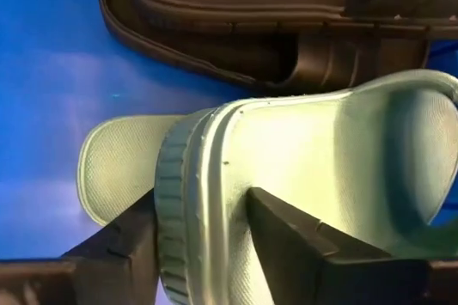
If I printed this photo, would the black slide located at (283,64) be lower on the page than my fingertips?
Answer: no
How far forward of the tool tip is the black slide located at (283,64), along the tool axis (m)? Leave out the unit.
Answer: 0.114
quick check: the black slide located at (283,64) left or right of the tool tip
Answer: right
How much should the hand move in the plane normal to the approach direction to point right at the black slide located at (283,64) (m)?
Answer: 0.058 right; 0.043 up
